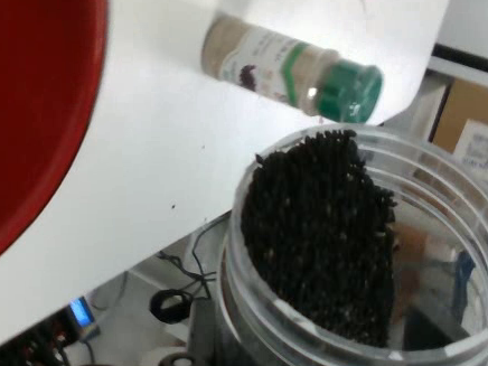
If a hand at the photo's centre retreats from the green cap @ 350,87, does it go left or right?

left

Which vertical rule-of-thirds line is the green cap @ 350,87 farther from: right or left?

left

